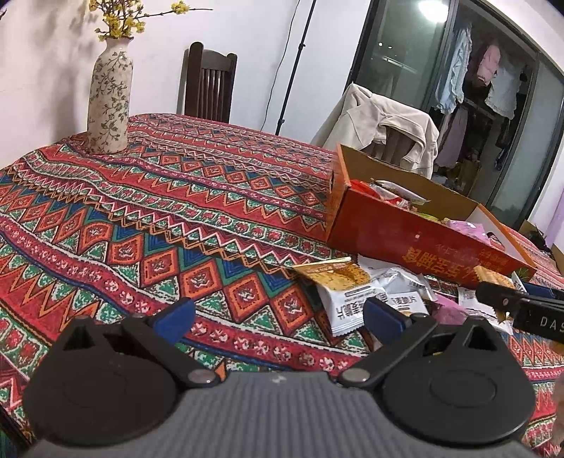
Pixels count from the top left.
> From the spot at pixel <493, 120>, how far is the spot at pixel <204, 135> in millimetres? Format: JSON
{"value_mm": 4113}
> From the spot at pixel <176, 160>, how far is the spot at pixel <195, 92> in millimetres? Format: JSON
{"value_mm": 496}
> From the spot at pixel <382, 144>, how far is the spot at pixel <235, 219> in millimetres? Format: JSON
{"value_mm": 1074}
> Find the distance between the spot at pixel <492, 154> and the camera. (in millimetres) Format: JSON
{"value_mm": 2740}
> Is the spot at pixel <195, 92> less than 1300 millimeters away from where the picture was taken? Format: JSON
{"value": true}
